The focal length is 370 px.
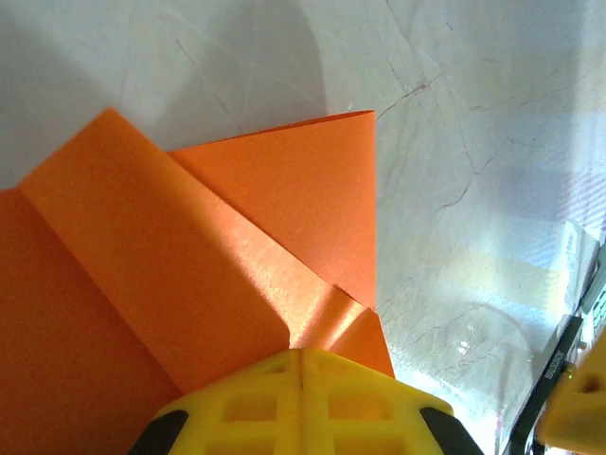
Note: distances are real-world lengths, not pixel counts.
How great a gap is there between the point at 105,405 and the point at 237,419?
0.078 feet

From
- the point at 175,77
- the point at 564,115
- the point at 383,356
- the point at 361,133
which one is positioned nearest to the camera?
the point at 175,77

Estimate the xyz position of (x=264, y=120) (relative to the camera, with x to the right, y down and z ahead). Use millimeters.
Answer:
(-7, -22, 74)

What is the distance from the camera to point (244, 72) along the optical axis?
6.9 centimetres

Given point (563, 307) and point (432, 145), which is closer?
point (432, 145)

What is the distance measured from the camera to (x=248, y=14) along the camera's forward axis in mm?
67

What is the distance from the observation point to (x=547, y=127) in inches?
8.38

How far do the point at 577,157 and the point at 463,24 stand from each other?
0.748ft

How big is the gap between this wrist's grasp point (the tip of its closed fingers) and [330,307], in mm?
17

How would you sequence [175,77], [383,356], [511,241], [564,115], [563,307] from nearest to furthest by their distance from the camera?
[175,77]
[383,356]
[511,241]
[564,115]
[563,307]

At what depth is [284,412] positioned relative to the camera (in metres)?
0.063

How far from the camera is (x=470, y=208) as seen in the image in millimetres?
155

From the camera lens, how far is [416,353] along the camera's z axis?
144mm

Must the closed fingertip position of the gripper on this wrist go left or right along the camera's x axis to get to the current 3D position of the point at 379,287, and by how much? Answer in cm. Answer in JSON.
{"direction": "right", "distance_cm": 2.5}

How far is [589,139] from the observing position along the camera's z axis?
0.303 meters

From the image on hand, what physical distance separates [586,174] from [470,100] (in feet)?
0.866

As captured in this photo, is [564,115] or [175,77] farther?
[564,115]

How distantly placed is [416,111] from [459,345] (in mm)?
120

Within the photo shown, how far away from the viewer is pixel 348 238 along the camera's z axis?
0.318 feet

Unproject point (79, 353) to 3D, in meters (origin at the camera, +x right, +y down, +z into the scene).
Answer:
(-0.034, 0.019, 0.057)

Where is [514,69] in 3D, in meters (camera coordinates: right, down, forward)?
(0.095, -0.070, 0.161)

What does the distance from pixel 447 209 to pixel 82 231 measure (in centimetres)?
12.3

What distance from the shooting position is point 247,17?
0.067m

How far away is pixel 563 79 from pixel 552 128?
0.096ft

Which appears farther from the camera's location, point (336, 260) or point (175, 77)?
point (336, 260)

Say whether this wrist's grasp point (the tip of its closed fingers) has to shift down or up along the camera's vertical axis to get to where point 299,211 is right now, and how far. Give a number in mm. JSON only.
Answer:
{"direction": "up", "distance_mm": 39}

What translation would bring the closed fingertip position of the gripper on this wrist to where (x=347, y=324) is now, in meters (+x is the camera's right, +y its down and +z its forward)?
(0.013, -0.009, 0.009)
